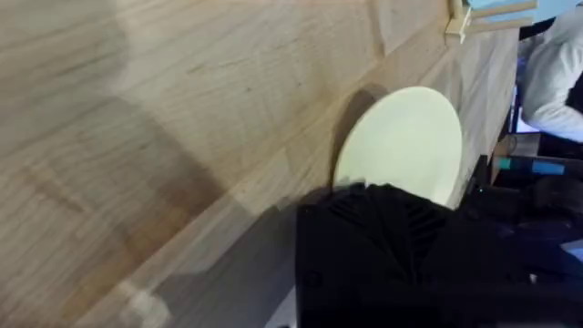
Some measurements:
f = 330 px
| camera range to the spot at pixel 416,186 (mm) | 217 |
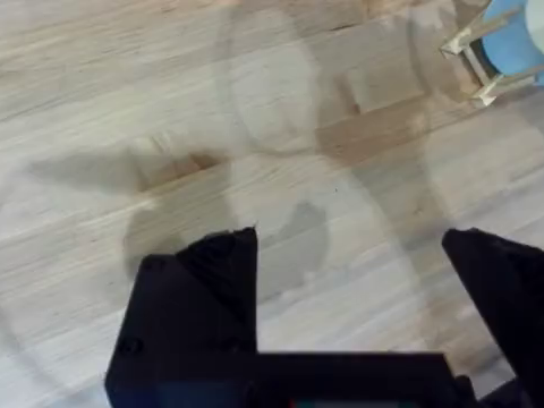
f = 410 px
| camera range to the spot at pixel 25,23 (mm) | 337 |
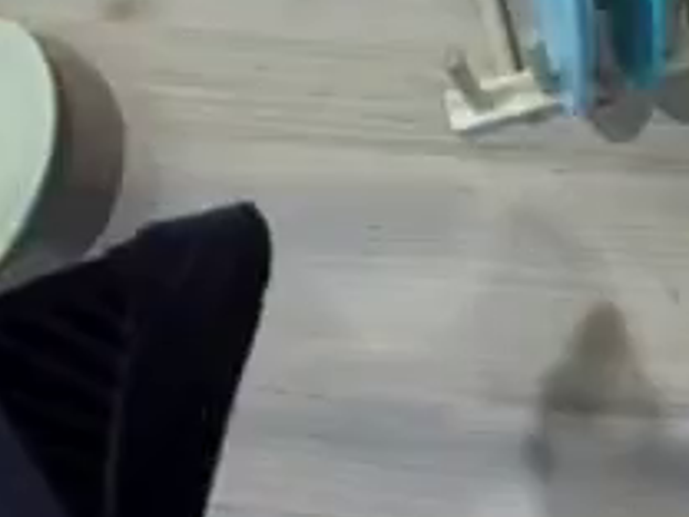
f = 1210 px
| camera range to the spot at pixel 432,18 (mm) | 472 |
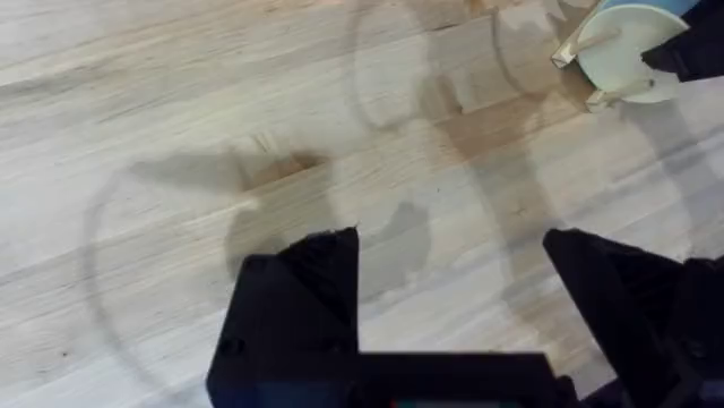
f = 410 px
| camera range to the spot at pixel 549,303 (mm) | 467 |
